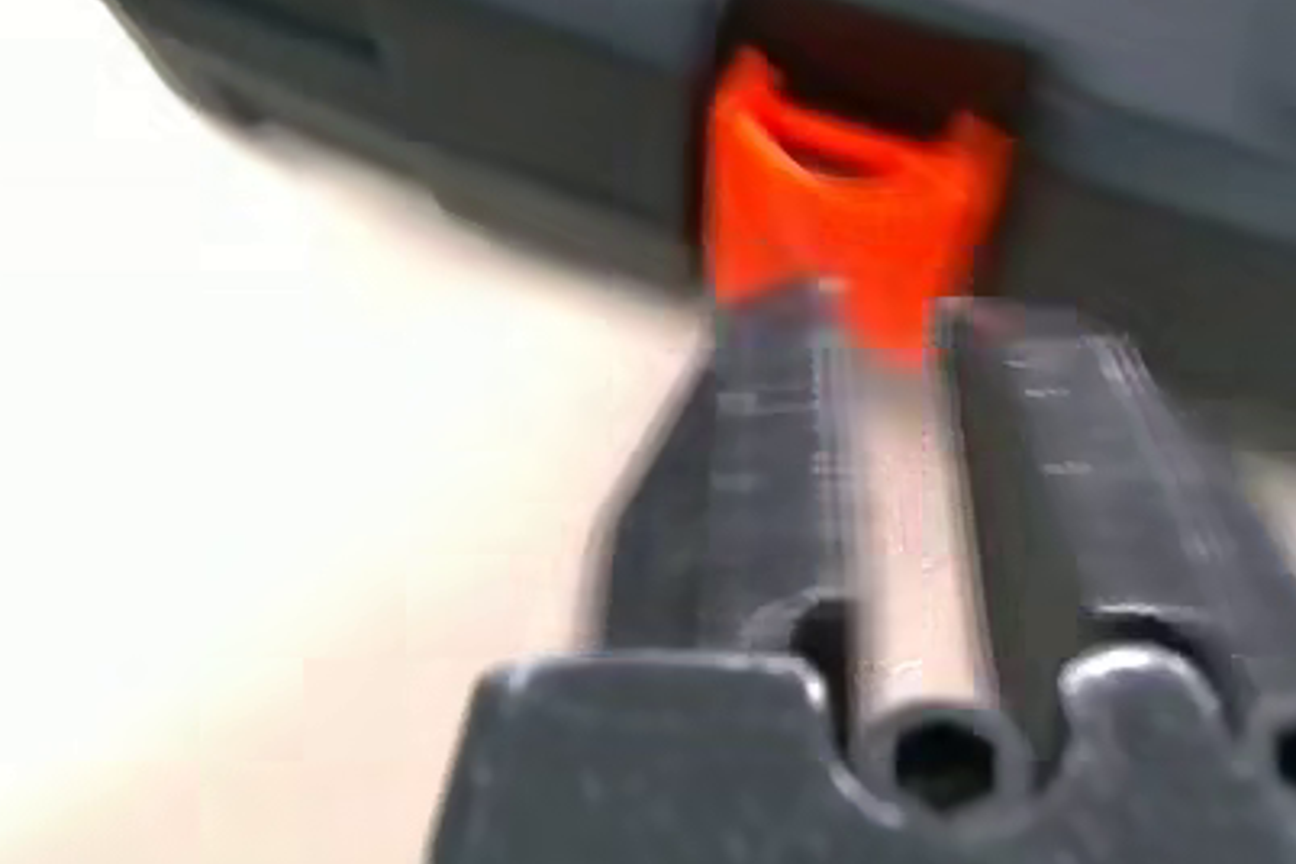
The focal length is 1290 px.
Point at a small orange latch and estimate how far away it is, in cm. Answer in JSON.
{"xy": [865, 207], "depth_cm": 12.7}
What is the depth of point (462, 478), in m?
0.17
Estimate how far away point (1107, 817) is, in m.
0.05
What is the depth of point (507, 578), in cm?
16.1
